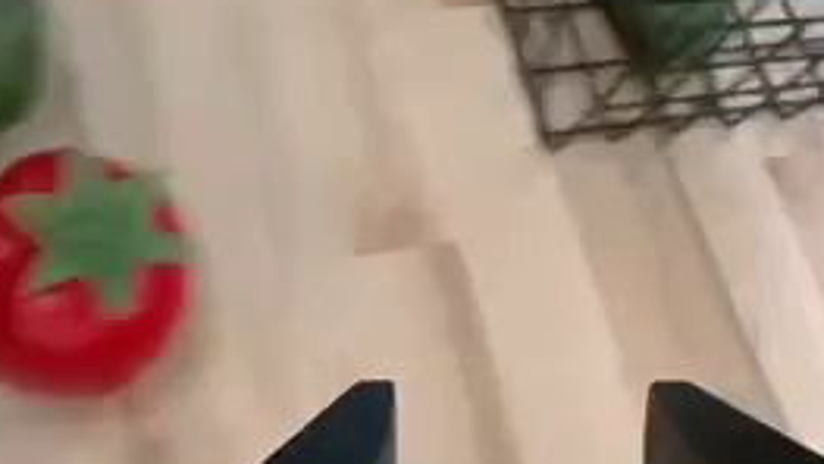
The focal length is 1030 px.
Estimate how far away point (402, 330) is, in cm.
34.4
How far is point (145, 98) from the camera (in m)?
0.358
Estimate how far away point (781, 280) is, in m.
0.383
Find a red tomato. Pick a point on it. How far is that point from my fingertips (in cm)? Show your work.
Where the fingertips would meet: pixel (546, 438), depth ≈ 10.9 cm
Red tomato: pixel (67, 274), depth ≈ 26.1 cm
Ahead = object depth - fingertip depth = 26.1 - 10.9 = 15.2 cm
Right of the fingertips ≈ -10.8 cm
Down from the fingertips ≈ -1.6 cm
Straight-line distance = sqrt(ahead^2 + right^2 + down^2) = sqrt(15.2^2 + (-10.8)^2 + (-1.6)^2) = 18.7 cm
